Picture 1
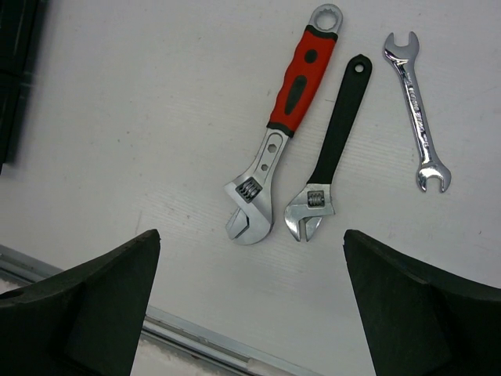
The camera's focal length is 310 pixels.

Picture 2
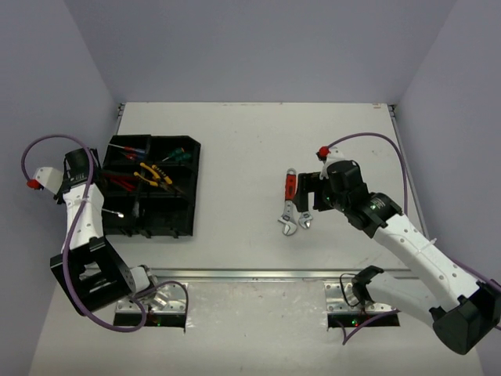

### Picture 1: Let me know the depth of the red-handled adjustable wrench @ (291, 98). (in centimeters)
~29.9 cm.

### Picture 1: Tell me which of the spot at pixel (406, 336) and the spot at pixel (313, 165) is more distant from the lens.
The spot at pixel (313, 165).

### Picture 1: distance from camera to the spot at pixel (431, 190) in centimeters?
~28.7 cm.

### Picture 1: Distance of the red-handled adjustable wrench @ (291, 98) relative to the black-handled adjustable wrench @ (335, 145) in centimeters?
~6.3 cm.

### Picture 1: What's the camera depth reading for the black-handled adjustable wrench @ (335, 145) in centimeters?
~29.9 cm.

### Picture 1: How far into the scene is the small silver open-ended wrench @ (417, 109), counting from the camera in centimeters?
~28.8 cm.

